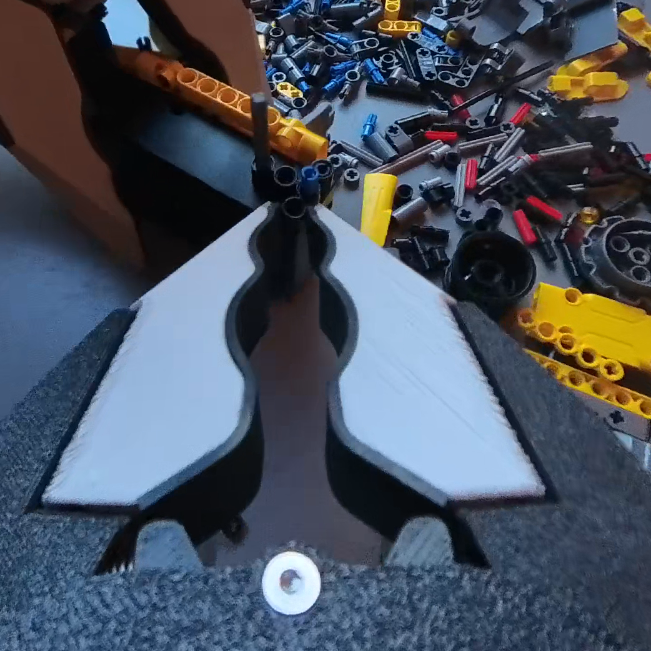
the upright axle at [260, 129] distance from lens (cm) = 13.5
depth of the orange beam at [215, 96] (cm) = 15.3
point [452, 129]/point [601, 357] closer to camera = point [601, 357]
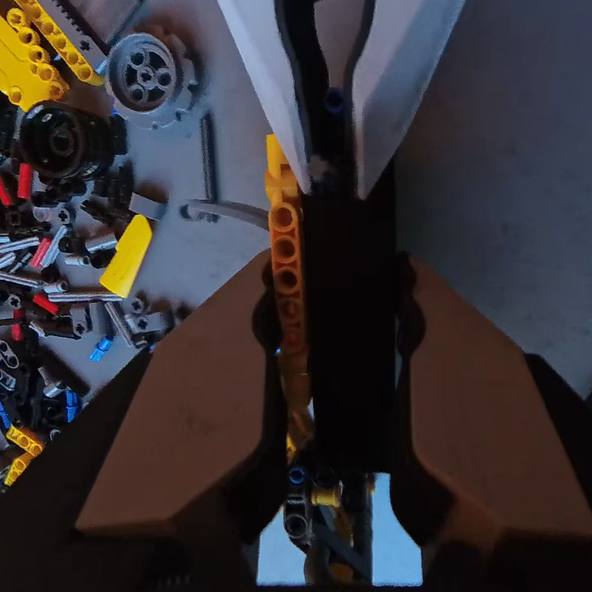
point [27, 543] distance from lens (cm) = 6.5
depth of point [224, 160] (cm) = 20.4
point [518, 212]/point [434, 295] closer to camera = point [434, 295]
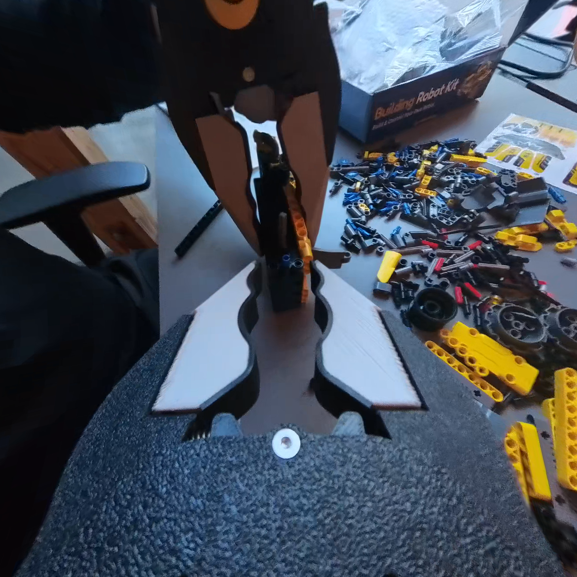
point [352, 216] distance from lens (cm) = 27.0
depth of the sticker sheet at [530, 146] (cm) = 30.7
the black tyre at [432, 307]/the chair armrest at [74, 190] closer to camera = black tyre
